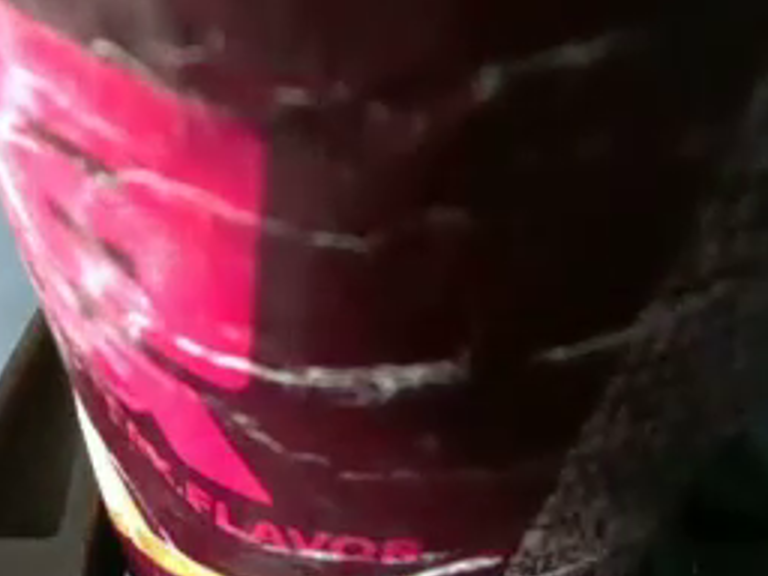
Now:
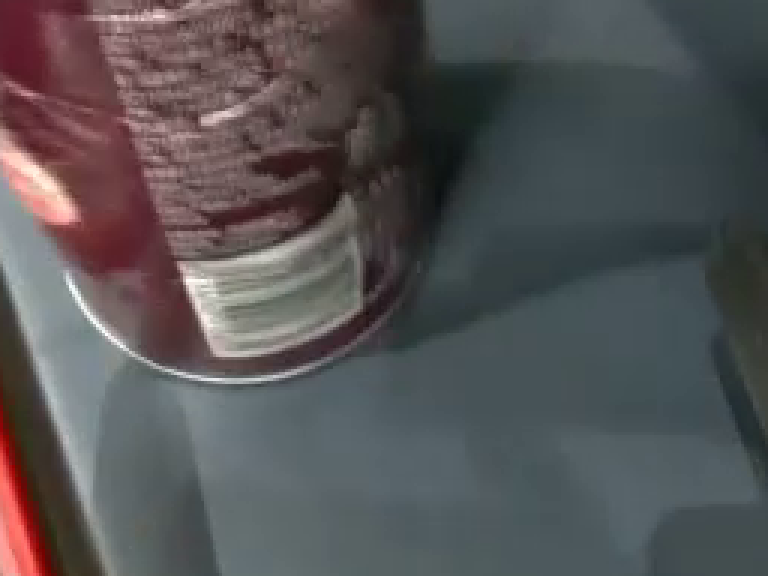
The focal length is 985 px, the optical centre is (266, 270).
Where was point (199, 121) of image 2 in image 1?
moved
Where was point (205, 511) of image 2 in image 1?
out of view
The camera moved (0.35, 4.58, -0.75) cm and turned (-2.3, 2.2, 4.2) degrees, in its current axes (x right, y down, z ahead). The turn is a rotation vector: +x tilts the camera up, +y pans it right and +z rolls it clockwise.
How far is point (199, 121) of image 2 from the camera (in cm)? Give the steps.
Match in image 1: it moved, so can't triangulate
Depth by eye: about 11.0 cm
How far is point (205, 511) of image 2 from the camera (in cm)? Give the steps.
Match in image 1: out of view, so can't triangulate
Depth by eye: about 17.1 cm
